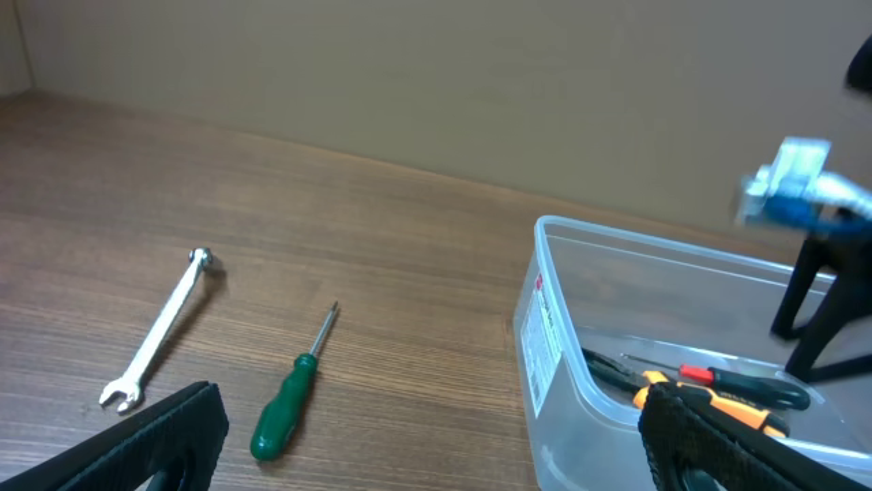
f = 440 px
Operator: Is it the green screwdriver or the container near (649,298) that's closer to the gripper fingers?
Robot: the green screwdriver
